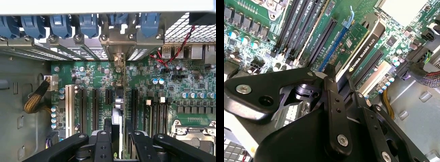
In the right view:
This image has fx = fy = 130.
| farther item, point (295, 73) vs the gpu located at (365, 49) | gpu located at (365, 49) |
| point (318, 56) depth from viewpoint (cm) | 19.5 |
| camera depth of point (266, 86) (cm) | 7.5 |
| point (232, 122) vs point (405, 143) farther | point (405, 143) |
